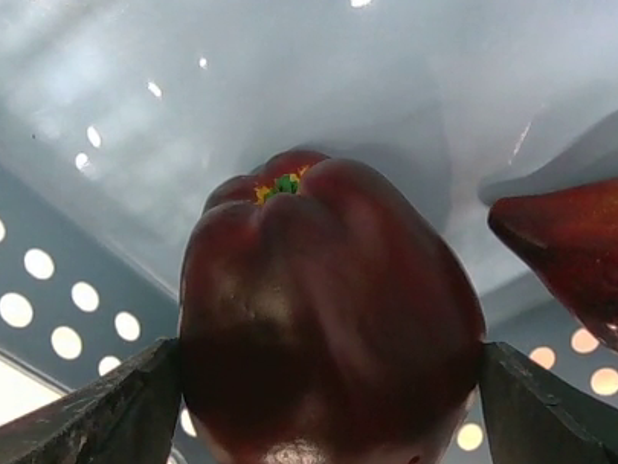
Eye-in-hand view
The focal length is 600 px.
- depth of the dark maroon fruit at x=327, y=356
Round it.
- 11 centimetres
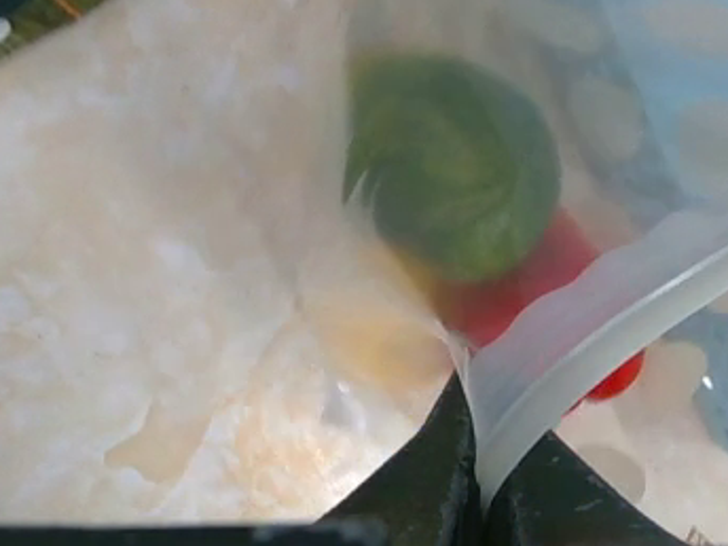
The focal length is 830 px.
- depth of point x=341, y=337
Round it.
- 36 centimetres
